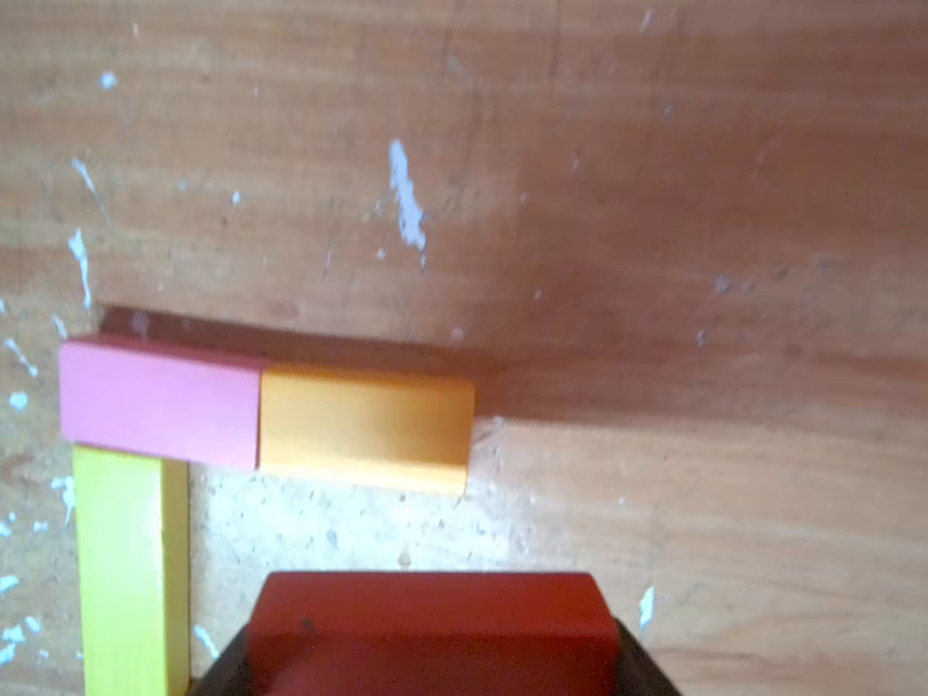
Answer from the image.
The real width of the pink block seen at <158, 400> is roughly 0.032 meters.
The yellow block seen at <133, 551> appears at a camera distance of 0.161 meters.
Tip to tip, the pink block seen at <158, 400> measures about 0.061 meters.
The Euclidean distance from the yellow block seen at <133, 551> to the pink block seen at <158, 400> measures 0.051 meters.
